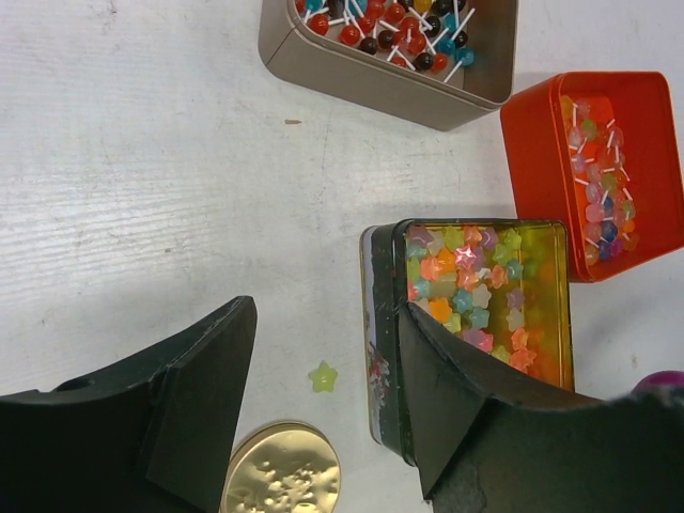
Which is farther out, the point at 290,87 or the point at 637,182?
Answer: the point at 637,182
In three-dimensional space, how far apart are the point at 499,345 and the point at 680,91 (m)? No need to be exact.
Answer: 0.47m
Camera distance of the point at 115,414 (m)? No need to be exact.
Answer: 0.06m
Please compare the point at 680,91 and the point at 480,491 and say which is nearer to the camera.
Answer: the point at 480,491
How far apart, point to point, are the point at 480,491 and the point at 115,414 (m)? No need to be exact.
Answer: 0.06m
Could you estimate how far the point at 499,345 is from the camera (m)? No need to be exact.
Answer: 0.38m
Give the depth of the point at 538,68 relative to the camera. I need it in m. No need to be exact.
Answer: 0.43m
Between the point at 637,182 and the point at 290,87, how far is it (m)? No need to be exact.
Answer: 0.41m
